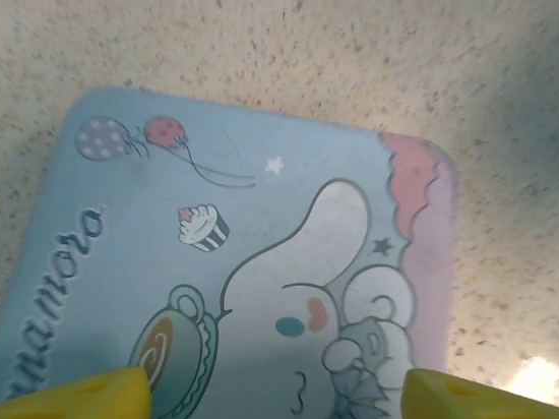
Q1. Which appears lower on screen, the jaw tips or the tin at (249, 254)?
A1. the jaw tips

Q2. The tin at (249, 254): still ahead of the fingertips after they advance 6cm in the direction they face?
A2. no

